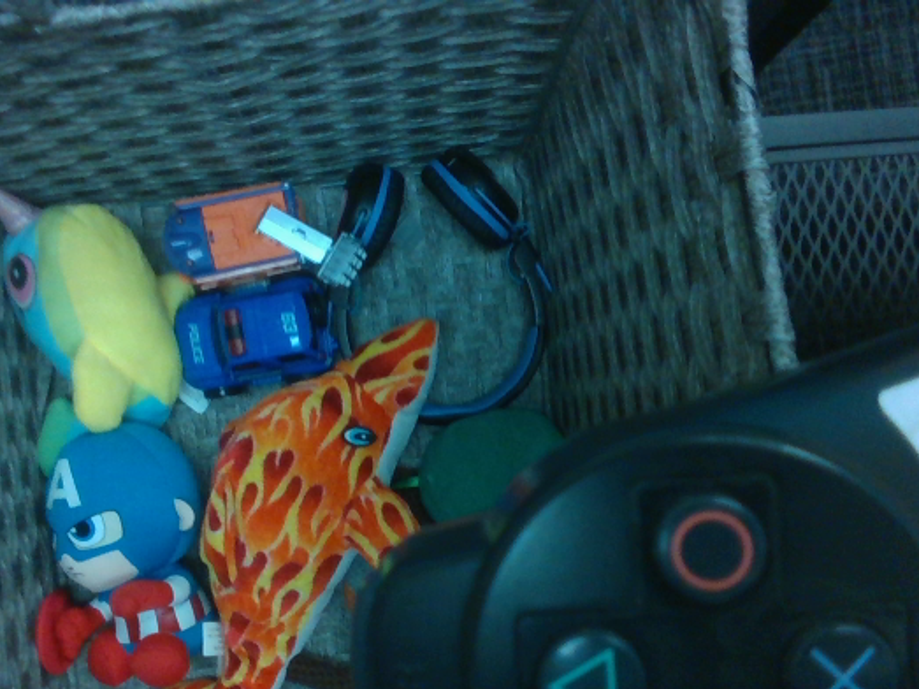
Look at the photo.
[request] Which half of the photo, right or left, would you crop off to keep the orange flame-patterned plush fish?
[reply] Right.
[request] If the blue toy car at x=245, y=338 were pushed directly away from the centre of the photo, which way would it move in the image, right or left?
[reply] Left.
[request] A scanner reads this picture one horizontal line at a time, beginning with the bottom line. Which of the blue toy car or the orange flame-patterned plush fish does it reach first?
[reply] The orange flame-patterned plush fish.
